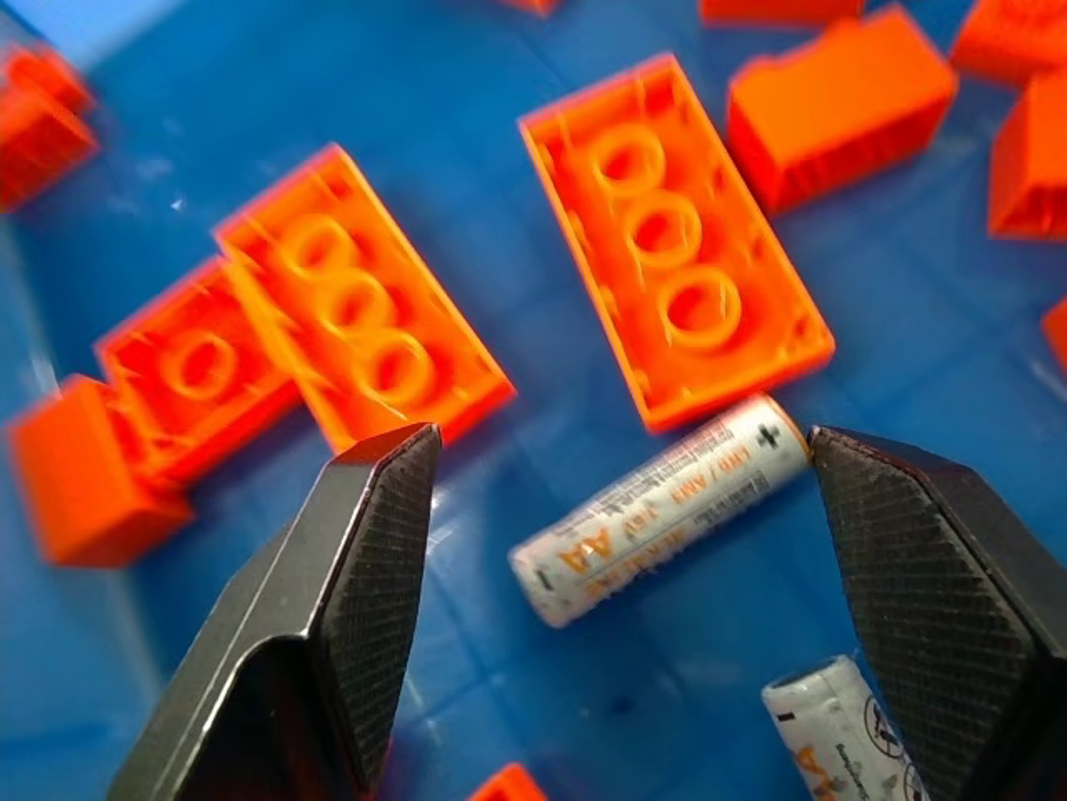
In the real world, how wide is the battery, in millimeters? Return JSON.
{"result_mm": 15}
